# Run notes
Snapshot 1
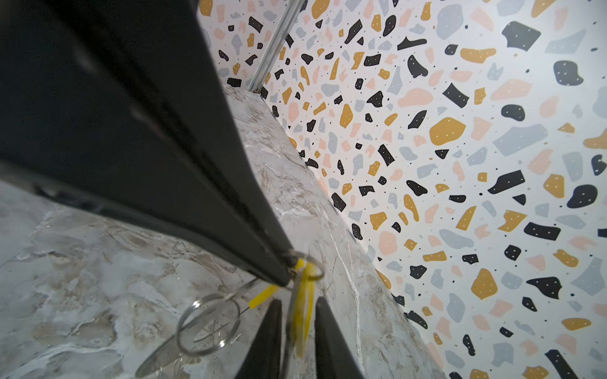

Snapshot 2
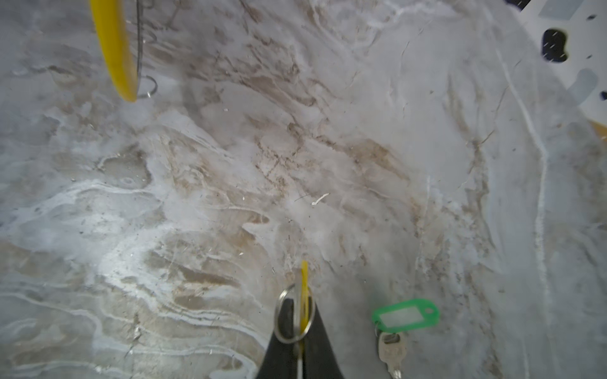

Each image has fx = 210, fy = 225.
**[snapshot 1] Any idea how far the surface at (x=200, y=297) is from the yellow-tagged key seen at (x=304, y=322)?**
Approximately 0.272m

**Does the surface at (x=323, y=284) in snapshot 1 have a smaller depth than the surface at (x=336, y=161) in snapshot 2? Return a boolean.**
False

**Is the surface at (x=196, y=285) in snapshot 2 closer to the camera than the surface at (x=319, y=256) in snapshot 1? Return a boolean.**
True

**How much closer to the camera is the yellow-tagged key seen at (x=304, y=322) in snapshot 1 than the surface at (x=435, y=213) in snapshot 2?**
0.123m

